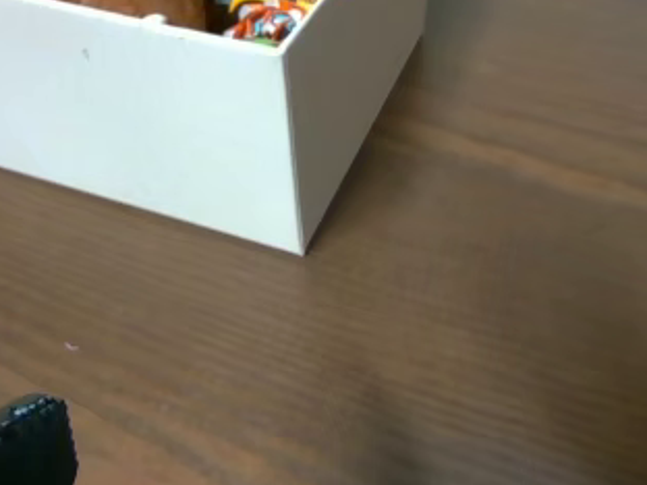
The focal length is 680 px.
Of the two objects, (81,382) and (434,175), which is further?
(434,175)

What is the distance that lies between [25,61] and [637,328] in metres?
0.254

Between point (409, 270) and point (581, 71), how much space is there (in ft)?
0.577

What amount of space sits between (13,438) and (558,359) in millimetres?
208

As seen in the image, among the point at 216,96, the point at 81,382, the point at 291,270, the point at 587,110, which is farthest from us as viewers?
the point at 587,110

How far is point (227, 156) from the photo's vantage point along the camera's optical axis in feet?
0.830

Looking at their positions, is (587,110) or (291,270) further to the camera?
(587,110)

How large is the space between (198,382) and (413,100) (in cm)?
18.6

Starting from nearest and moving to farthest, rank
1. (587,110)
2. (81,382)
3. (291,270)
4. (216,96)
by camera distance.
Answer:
(216,96) < (81,382) < (291,270) < (587,110)

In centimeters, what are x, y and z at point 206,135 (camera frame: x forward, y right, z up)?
(24.7, -4.2, 3.9)

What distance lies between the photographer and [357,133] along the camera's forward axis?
31.5cm

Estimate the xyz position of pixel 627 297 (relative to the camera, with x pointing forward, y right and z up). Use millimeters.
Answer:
(267, 125, -23)

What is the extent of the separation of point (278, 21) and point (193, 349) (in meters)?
0.167

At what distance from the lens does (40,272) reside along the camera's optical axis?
0.941ft

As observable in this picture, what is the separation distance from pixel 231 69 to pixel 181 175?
0.069 m

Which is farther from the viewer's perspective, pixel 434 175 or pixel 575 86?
pixel 575 86

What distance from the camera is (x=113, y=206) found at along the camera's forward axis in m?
0.309

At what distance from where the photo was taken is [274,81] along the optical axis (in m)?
0.214

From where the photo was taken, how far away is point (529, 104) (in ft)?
1.142

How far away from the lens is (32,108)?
0.276 m

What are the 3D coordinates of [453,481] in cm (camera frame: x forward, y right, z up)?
(22.3, 4.3, -7.9)

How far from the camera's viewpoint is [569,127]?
13.18 inches

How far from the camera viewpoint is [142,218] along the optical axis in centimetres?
30.4
